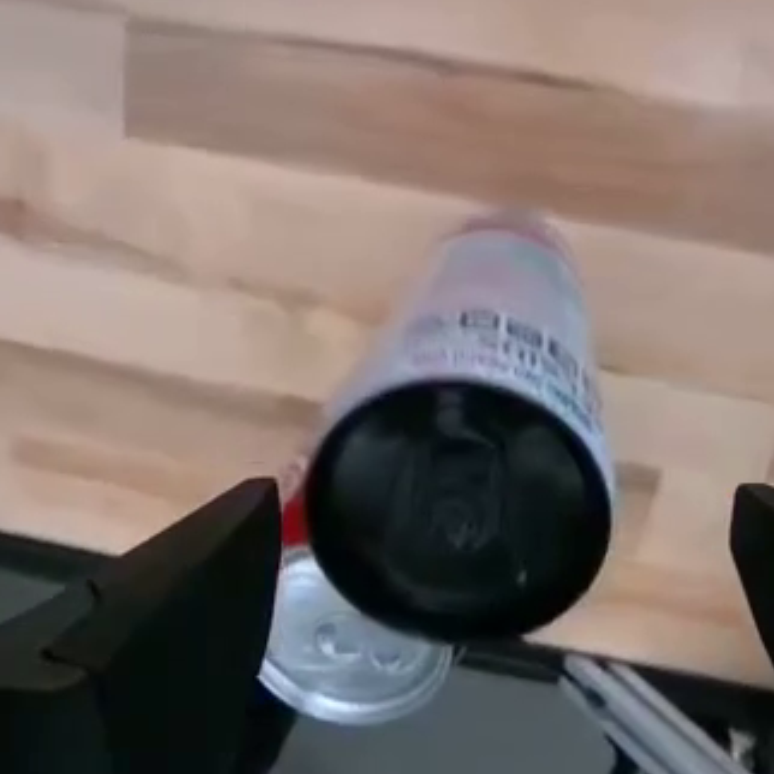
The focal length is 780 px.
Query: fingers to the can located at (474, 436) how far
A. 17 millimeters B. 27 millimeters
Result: B
